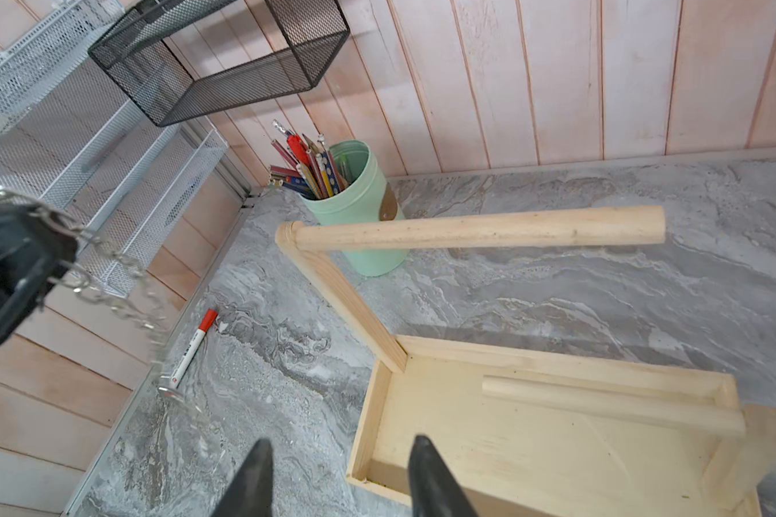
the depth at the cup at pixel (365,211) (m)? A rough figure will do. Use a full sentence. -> From the lens, the cup at pixel (365,211) is about 0.48 metres away.
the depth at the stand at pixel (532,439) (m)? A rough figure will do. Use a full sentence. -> From the lens, the stand at pixel (532,439) is about 0.36 metres away.
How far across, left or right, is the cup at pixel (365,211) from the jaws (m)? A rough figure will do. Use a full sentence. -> The sideways correction needed to align the end effector with the cup at pixel (365,211) is 0.02 metres right.
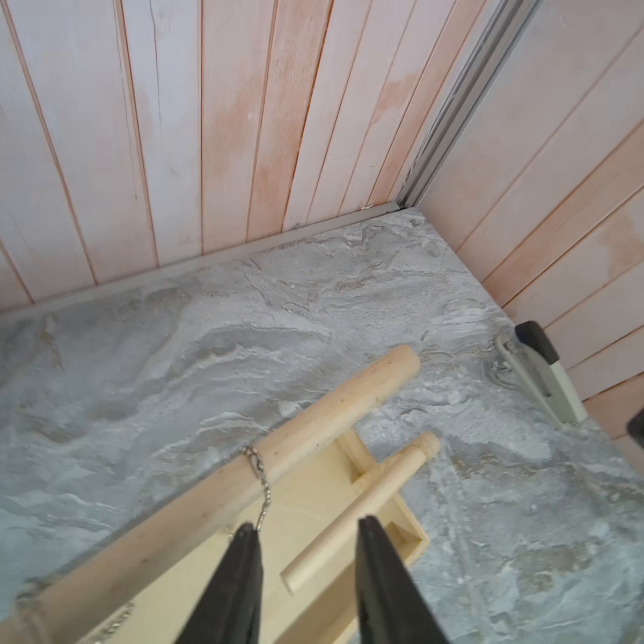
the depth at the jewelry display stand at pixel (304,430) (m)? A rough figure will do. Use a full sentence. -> From the lens, the jewelry display stand at pixel (304,430) is about 0.16 metres away.
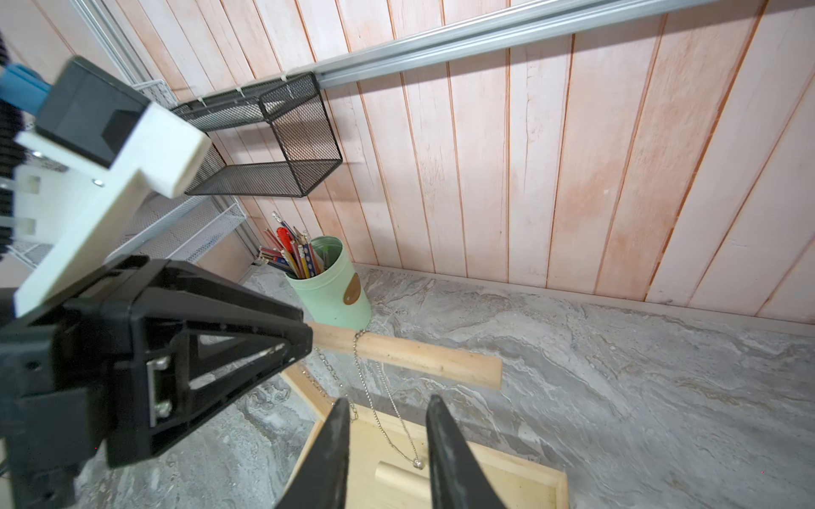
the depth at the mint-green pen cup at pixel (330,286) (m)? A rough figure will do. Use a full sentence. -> From the lens, the mint-green pen cup at pixel (330,286) is about 0.45 metres away.
